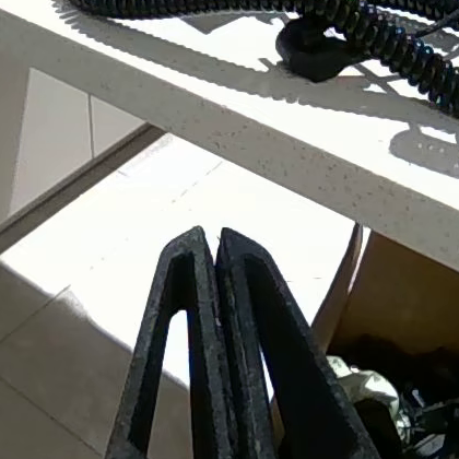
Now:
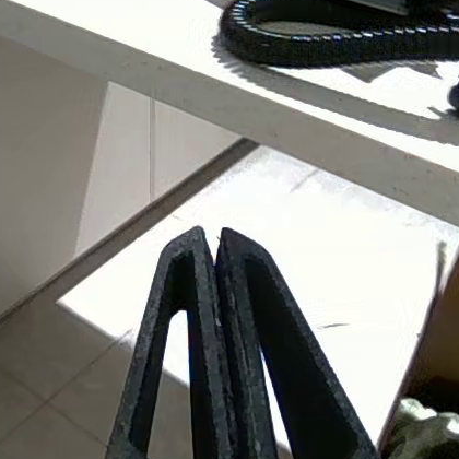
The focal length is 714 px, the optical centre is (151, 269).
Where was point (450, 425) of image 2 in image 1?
[369, 383]
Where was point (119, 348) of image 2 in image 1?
[55, 306]
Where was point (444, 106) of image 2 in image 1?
[275, 58]
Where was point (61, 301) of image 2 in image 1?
[0, 258]
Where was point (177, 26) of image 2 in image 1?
out of view
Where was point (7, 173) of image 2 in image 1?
out of view
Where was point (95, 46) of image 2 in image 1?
out of view
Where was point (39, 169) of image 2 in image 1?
out of view
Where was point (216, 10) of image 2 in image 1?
out of view
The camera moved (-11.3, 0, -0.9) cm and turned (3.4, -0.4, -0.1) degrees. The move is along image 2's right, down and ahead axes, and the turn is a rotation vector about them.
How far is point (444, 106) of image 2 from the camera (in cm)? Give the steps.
Same point in image 1: (275, 58)
Lens distortion: small
Without the rotation = (275, 58) rotated by (-3.4, 0.4, 0.1) degrees = (279, 103)
Parallax in x = 279 - 444 = -165 px
Pixels from centre = 279 - 151 = 128 px
Depth = (focal length * move right - pixels from centre * move ahead) / parallax = (714 * (-11.3) - 128 * (-0.9)) / (-165) = (-8068.2 - (-115.2)) / (-165) = -7953 / (-165) = 48.2 cm
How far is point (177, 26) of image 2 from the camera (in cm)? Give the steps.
Same point in image 1: out of view, so can't triangulate
Estimated depth ≈ 56.7 cm
